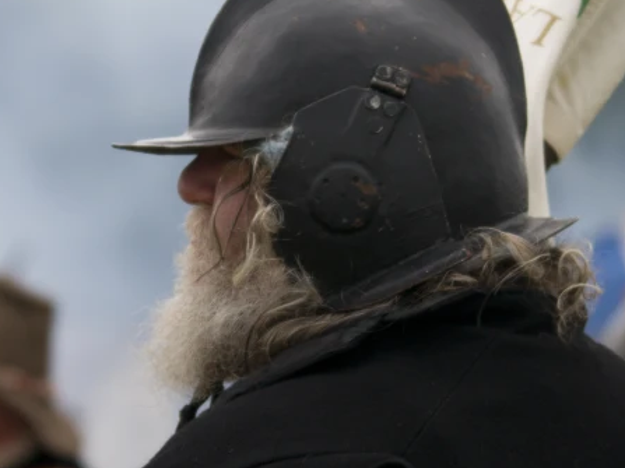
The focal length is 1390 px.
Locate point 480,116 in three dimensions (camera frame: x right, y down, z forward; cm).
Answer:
(21, -15, 178)

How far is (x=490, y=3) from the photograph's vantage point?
1936 mm

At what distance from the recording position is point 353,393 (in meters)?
1.53

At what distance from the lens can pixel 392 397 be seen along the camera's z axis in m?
1.52

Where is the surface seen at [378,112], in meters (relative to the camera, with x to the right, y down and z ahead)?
(0.08, -0.15, 1.72)

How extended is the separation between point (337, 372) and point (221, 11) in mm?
613

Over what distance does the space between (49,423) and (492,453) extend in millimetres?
2827

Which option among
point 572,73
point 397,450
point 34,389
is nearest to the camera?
point 397,450

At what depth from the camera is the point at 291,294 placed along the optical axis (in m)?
1.70

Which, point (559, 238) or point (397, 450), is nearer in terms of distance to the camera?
point (397, 450)

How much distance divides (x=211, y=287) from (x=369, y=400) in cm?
34

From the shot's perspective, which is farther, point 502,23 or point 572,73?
point 572,73

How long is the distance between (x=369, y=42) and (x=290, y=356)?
0.43m

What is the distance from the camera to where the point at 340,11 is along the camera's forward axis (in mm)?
1802

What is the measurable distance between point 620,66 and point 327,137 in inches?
32.2

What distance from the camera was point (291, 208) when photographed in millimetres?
1721

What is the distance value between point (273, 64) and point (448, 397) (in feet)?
1.67

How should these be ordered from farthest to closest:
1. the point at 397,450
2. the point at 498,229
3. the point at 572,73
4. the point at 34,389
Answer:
the point at 34,389 → the point at 572,73 → the point at 498,229 → the point at 397,450

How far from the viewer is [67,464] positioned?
13.6 ft

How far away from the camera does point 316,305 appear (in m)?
1.70

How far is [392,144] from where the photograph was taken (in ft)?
5.62

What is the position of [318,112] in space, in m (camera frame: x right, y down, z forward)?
(0.01, -0.15, 1.74)

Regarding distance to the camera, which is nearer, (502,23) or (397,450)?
(397,450)
